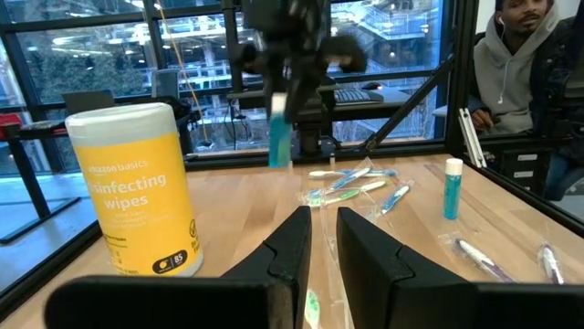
Moving the toothbrush at (388, 206) the least distance sideways to touch a side border, which border, right or left, would it touch?
right
If the next step is grabbing the toothbrush at (388, 206), which way, left or right in the camera image, should the gripper head?
right
If a fog effect that thickens with distance were added to this image, which of the yellow cylindrical canister at (124, 136) or the toothbrush at (388, 206) would stay more clearly visible?
the yellow cylindrical canister
If someone meant to list the yellow cylindrical canister at (124, 136) and the small blue bottle at (454, 164) from right to left but mistakenly went left to right, which would they name first, the small blue bottle at (454, 164) or the yellow cylindrical canister at (124, 136)?
the yellow cylindrical canister
If a background remover erased everything farther away than the nearer of the toothbrush at (388, 206) and the yellow cylindrical canister at (124, 136), would the toothbrush at (388, 206) be erased?
yes
In top-left-origin pixel coordinates, would checking whether the y of the yellow cylindrical canister at (124, 136) exceeds the y of the toothbrush at (388, 206) return true?
no
